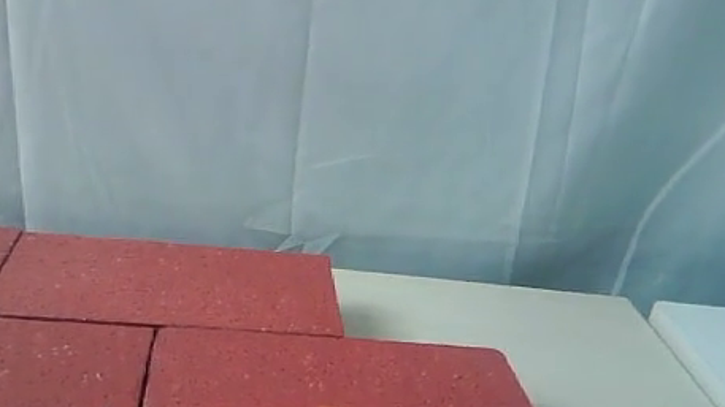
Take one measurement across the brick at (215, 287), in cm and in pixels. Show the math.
Actual size ≈ 23.4 cm
Opposite edges: (1, 272), (335, 296)
Size in the image = √((335 − 1)² + (296 − 272)²) = 335 px
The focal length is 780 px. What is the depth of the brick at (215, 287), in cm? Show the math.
Depth = focal length × actual size / size in the image = 780 × 23.4 / 335 = 54.5 cm
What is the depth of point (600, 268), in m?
0.794
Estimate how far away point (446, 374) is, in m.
0.503
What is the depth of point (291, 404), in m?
0.455
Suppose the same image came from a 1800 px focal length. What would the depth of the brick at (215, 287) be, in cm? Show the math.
Depth = focal length × actual size / size in the image = 1800 × 23.4 / 335 = 125.7 cm
